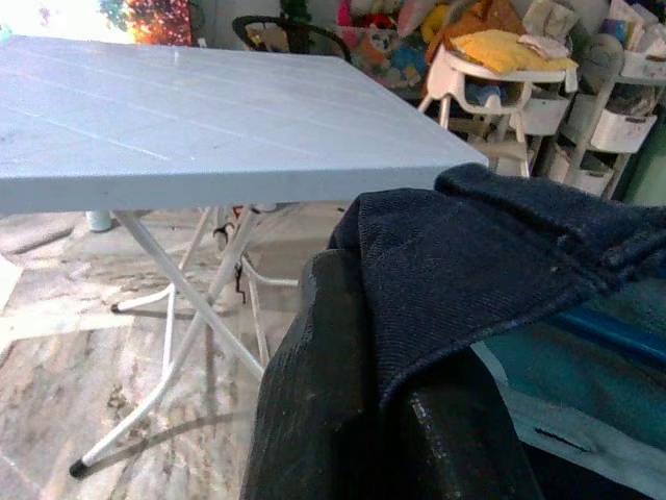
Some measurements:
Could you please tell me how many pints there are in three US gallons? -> 24 US pints
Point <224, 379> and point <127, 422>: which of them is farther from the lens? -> Point <224, 379>
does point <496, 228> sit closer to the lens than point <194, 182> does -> Yep
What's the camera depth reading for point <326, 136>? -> 22.8 in
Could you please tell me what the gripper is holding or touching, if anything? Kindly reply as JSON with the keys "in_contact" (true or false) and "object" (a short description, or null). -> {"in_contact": true, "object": "dark blue fabric with stitched seams"}
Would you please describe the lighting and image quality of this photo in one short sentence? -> The photo is somewhat soft and grainy, with bright light washing out the area at the upper left.
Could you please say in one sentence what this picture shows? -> A black gripper holds dark blue fabric beside a pale folding table on a marble-patterned floor, with a white high chair, soft toys and storage bins in the background.
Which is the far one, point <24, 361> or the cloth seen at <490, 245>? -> Point <24, 361>
